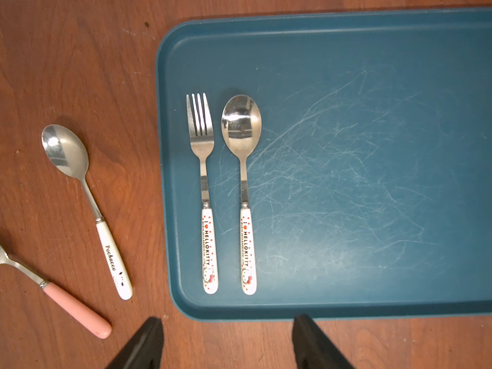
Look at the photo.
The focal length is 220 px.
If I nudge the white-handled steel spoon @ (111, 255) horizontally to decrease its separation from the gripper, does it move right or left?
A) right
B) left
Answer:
A) right
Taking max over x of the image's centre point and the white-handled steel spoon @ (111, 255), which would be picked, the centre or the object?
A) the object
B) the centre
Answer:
B) the centre
